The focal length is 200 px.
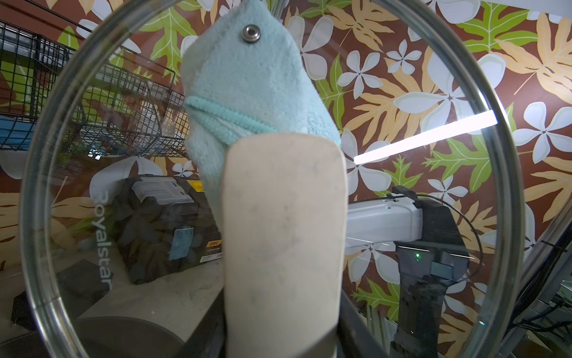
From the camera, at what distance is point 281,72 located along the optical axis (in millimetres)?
101

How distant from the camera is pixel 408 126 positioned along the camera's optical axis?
639 millimetres

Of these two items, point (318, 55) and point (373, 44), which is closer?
point (373, 44)

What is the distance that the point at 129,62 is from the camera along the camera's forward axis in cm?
42.8

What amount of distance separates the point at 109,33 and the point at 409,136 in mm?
725

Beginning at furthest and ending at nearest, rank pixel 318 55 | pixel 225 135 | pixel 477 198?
pixel 318 55 → pixel 477 198 → pixel 225 135

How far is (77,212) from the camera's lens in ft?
1.533

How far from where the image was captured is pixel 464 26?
56.5cm

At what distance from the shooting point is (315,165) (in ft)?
0.209

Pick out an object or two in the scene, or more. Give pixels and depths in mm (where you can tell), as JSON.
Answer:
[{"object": "cream bar handle", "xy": [282, 232]}, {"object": "small metal stud", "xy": [251, 33], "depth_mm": 104}]

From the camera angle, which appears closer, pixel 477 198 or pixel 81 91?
pixel 81 91

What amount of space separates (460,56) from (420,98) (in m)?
0.595

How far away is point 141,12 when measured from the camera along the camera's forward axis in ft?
0.442

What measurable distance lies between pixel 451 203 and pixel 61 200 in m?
1.011

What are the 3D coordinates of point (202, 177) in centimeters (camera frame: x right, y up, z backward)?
(-3.7, -0.1, -9.0)

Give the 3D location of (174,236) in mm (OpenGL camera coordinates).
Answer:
(-246, -127, -448)

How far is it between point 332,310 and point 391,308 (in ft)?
2.709

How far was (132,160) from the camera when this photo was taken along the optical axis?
532 millimetres
